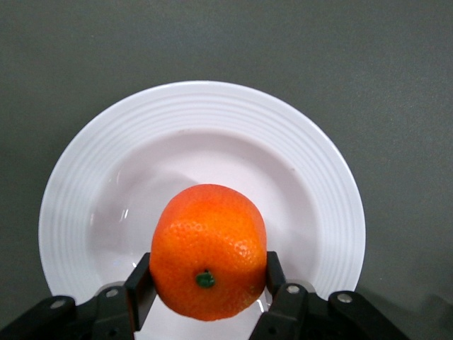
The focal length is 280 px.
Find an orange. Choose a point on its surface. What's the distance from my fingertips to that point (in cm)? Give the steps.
Where the fingertips would meet: pixel (211, 276), depth ≈ 16.4 cm
Orange: pixel (209, 248), depth ≈ 12.0 cm
Ahead = object depth − fingertip depth = 12.0 − 16.4 = -4.4 cm
Right of the fingertips ≈ 0.2 cm
Down from the fingertips ≈ -2.9 cm
Straight-line distance = √(ahead² + right² + down²) = √((-4.4)² + 0.2² + (-2.9)²) = 5.3 cm
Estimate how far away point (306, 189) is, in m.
0.19
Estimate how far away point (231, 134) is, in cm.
18.5
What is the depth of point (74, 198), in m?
0.19
